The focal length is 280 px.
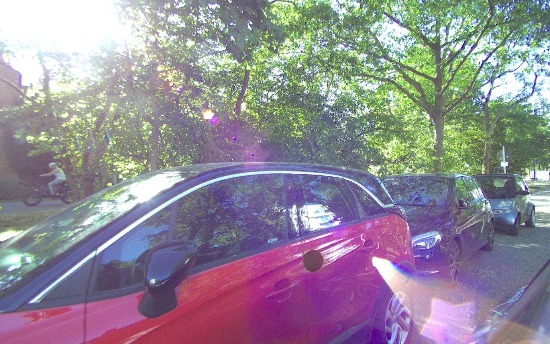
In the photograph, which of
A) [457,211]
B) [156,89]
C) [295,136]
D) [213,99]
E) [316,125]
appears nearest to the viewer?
[457,211]

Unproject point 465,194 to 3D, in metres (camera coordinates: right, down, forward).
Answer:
(3.36, 0.43, 4.91)

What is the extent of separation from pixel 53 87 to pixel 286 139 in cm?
933

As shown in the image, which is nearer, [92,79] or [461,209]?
[92,79]

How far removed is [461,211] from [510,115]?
23441 millimetres

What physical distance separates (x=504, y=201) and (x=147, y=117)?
8.89m

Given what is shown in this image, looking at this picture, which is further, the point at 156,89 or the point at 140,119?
the point at 140,119

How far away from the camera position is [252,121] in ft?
35.2

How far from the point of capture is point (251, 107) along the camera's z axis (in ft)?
34.6

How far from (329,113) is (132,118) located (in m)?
6.89

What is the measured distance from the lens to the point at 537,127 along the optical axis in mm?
28850

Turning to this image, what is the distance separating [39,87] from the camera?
10826mm

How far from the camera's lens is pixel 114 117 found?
953cm

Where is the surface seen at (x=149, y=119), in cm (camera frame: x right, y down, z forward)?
(-250, -96, 583)

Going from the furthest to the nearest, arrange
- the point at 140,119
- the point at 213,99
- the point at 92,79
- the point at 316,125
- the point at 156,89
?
the point at 316,125 > the point at 140,119 > the point at 213,99 > the point at 156,89 > the point at 92,79

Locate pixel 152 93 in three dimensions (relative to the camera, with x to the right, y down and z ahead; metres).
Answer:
(-1.96, -1.20, 4.70)

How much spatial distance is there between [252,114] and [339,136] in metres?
3.40

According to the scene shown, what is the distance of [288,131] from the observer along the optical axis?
39.1 feet

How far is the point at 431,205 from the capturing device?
13.8 ft

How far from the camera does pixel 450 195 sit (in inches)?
174

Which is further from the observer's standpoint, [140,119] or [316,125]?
[316,125]

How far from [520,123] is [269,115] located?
29514 mm

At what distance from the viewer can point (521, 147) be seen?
2730 centimetres
